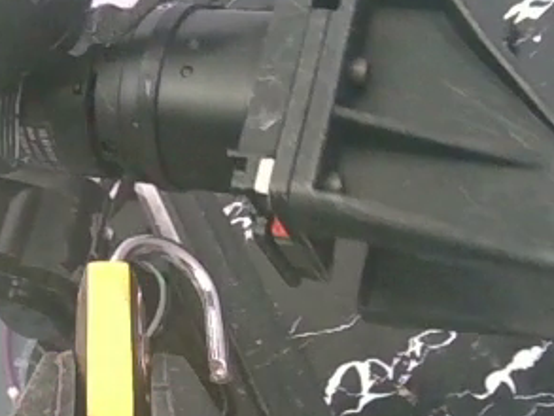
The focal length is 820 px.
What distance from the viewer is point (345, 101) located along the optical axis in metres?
0.20

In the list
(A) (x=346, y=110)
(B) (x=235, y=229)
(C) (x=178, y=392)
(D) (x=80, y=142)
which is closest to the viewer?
(C) (x=178, y=392)

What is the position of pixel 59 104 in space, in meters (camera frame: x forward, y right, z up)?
(0.248, -0.067, 0.032)

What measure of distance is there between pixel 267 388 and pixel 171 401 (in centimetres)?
34.2

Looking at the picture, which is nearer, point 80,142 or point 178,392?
point 178,392

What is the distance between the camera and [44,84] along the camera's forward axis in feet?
0.82

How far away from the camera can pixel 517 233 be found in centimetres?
18.9

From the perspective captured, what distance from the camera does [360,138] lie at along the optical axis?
7.88 inches

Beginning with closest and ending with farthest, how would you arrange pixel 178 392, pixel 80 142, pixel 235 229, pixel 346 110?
pixel 178 392 < pixel 346 110 < pixel 80 142 < pixel 235 229

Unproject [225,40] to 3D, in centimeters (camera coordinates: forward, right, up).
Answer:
(24.1, -1.6, 4.8)

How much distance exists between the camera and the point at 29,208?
40.1 cm

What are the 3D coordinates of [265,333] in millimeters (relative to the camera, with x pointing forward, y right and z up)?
(462, -8, -71)

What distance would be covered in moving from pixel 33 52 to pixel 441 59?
0.11 meters

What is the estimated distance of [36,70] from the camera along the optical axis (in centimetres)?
24.0

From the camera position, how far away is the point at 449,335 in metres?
0.41

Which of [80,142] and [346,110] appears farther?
[80,142]

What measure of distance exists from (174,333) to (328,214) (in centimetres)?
31.5

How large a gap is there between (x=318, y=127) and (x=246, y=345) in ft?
0.95

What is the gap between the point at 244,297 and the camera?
0.48 meters

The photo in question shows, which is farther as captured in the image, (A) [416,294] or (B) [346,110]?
(A) [416,294]

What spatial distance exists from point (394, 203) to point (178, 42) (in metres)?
0.09

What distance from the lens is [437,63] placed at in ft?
0.68

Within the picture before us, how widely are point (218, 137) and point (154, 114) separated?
0.02 metres
